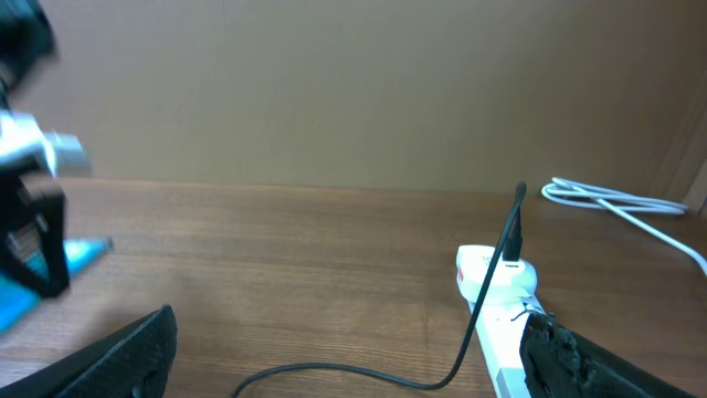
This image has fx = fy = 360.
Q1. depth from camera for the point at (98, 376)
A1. 0.066 metres

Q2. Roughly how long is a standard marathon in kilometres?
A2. About 42 kilometres

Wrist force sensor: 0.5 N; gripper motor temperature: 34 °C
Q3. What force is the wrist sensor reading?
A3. The wrist force sensor reads 0.5 N.

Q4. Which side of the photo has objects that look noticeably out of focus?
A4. The left side

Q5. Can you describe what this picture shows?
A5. A wooden surface holds a white power strip with a black cable plugged in, a coiled white cable behind it, and blurry objects at the left, with dark gripper fingers at the bottom.

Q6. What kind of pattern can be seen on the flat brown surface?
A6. Wood grain

